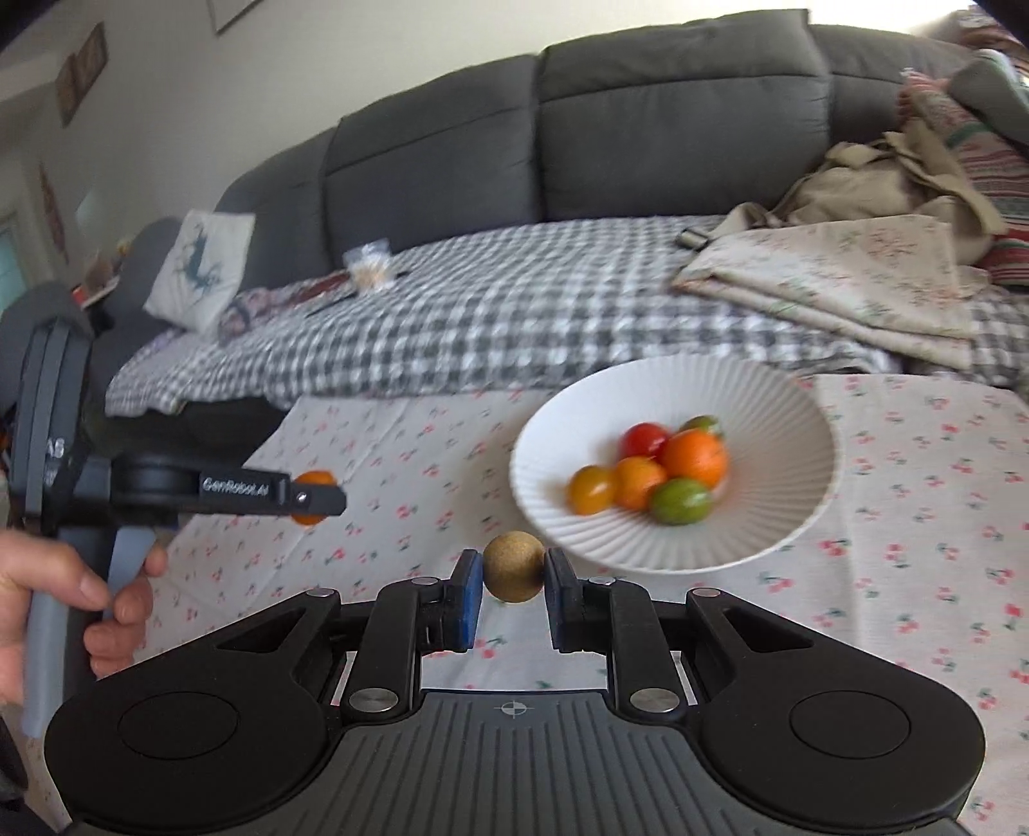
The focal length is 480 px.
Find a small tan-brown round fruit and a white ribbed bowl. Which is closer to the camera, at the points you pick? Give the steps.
Small tan-brown round fruit: pixel (512, 566), depth: about 12.8 cm
White ribbed bowl: pixel (791, 412), depth: about 29.5 cm
Depths: 12.8 < 29.5
Closer: small tan-brown round fruit
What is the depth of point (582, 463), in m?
0.337
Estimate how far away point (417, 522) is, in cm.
35.9
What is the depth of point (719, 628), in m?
0.073
